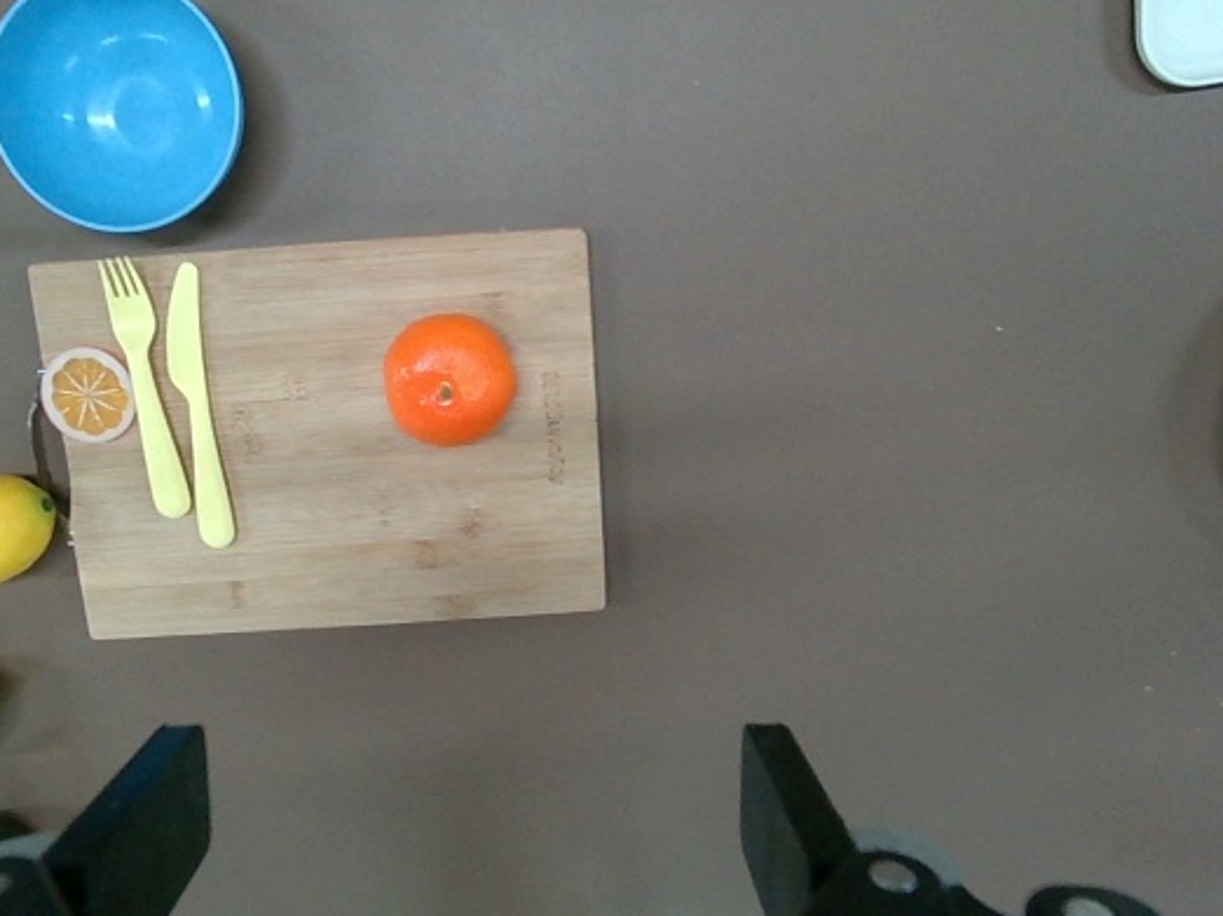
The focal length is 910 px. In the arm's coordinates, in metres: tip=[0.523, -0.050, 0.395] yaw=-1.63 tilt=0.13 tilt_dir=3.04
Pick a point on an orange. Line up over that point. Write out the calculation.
Orange: pixel (451, 378)
Where the gripper would land: (519, 372)
Error right in the picture ≈ -0.036 m
Error up in the picture ≈ 0.003 m
Picture right, in the arm's axes = (cos(yaw), sin(yaw)) = (cos(-1.63), sin(-1.63)) = (-0.059, -0.998)
Picture up, in the arm's axes = (-sin(yaw), cos(yaw)) = (0.998, -0.059)
Move = error right · picture right + error up · picture up = -0.036 · (-0.059, -0.998) + 0.003 · (0.998, -0.059) = (0.005, 0.036) m
Target = tip + move = (0.523, -0.050) + (0.005, 0.036) = (0.528, -0.014) m
Length of the move = √(0.005² + 0.036²) = 0.036 m
Lined up to begin with (within 0.02 m)? 0.036 ≥ 0.02, so no
